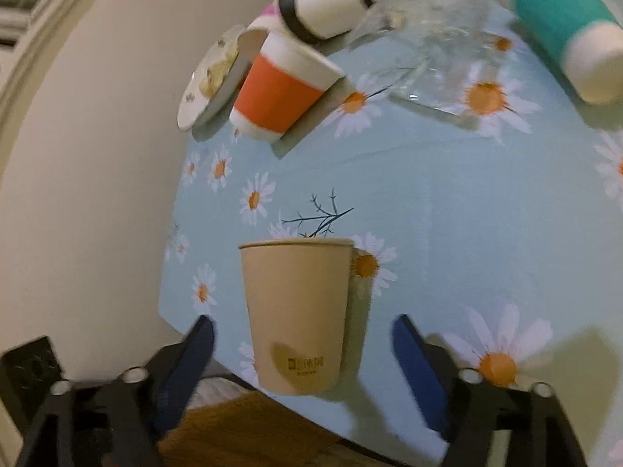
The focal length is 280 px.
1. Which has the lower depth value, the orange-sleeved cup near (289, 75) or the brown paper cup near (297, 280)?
brown paper cup
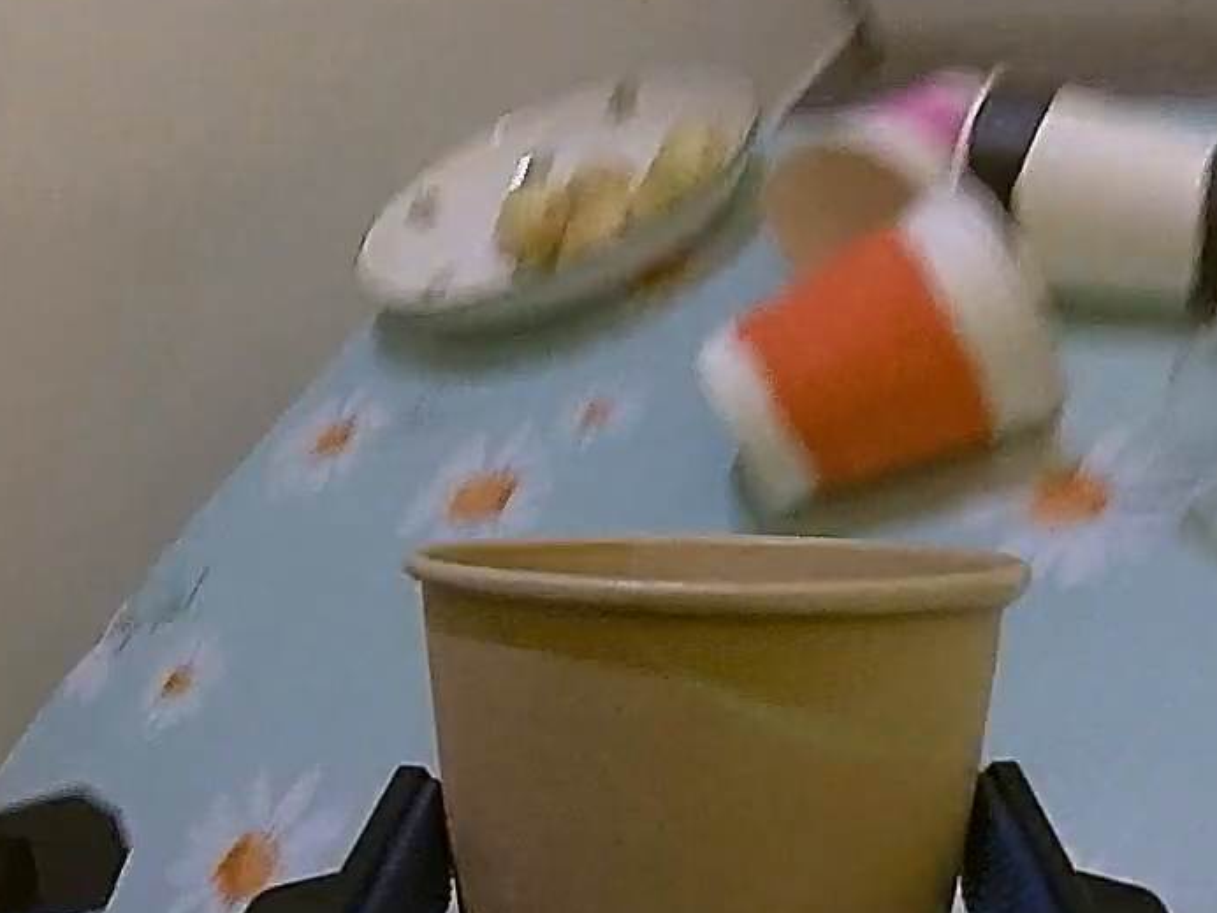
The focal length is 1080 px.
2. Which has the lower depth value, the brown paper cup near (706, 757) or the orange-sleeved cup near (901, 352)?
brown paper cup
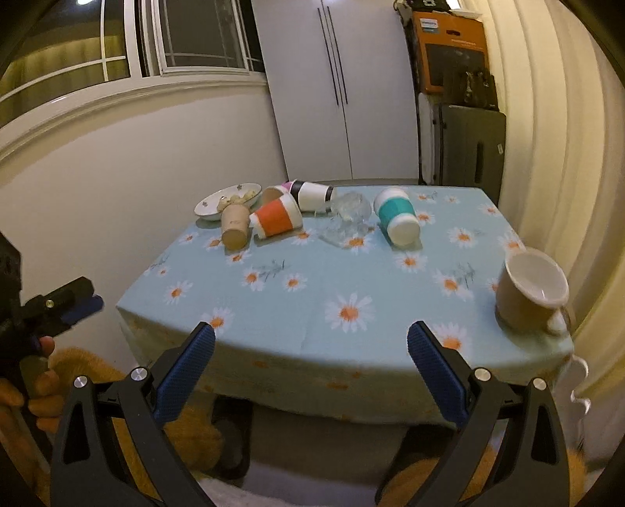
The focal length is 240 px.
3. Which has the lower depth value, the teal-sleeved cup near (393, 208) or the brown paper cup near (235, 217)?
teal-sleeved cup
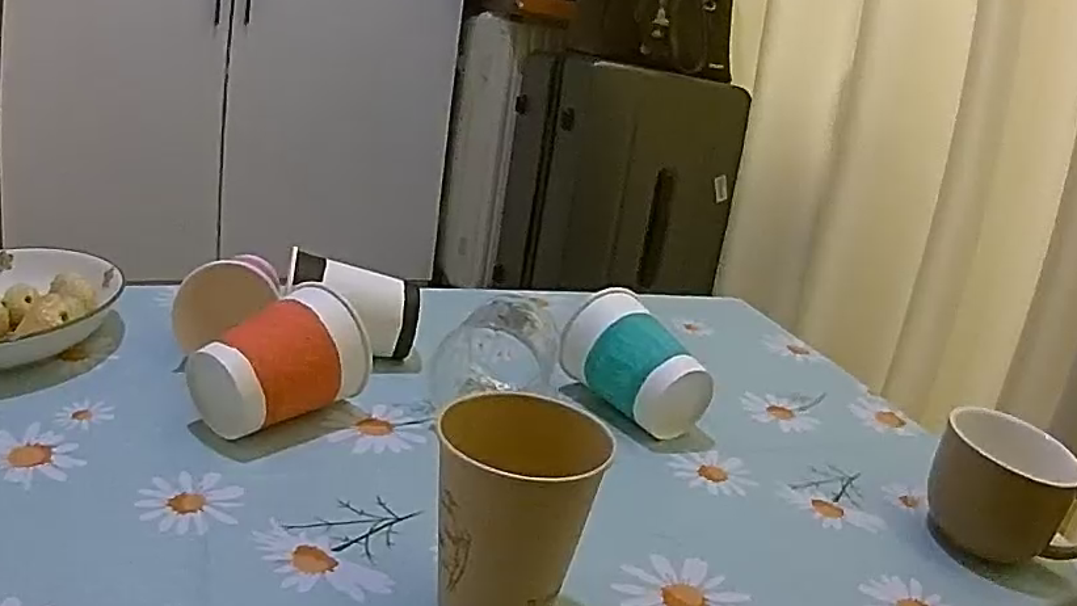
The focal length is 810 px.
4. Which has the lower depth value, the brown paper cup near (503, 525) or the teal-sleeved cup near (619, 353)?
brown paper cup
